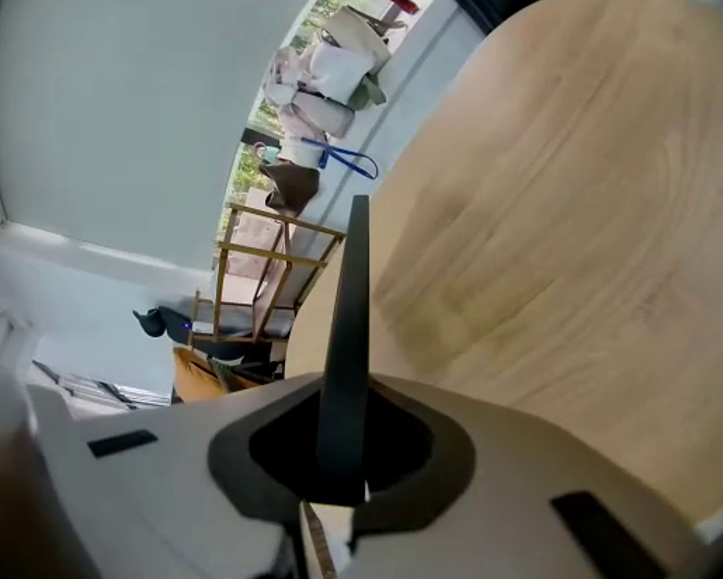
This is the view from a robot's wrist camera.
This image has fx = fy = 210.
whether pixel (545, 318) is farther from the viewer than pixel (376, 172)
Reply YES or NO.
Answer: NO
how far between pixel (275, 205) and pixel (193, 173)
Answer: 0.49 metres
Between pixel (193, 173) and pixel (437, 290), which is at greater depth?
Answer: pixel (193, 173)
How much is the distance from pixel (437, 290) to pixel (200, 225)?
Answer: 1.30 metres
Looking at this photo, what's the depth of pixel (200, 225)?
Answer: 0.98 metres
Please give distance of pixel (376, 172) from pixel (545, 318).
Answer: 0.89 metres
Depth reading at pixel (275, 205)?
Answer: 0.83 metres
